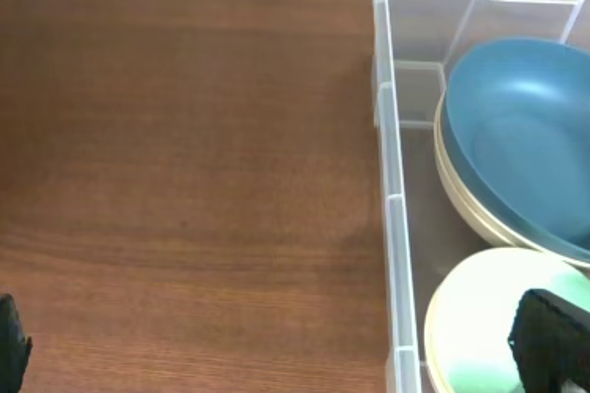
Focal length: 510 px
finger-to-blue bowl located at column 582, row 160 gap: 0.417 m.
